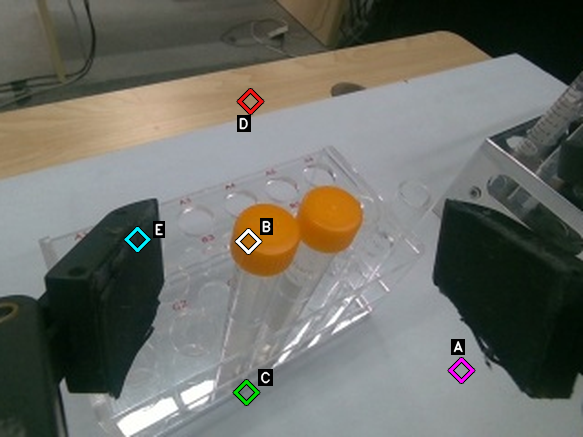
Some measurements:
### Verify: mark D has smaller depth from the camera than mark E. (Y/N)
N

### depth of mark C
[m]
0.206 metres

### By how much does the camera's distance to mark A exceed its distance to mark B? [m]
0.123 metres

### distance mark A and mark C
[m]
0.127 metres

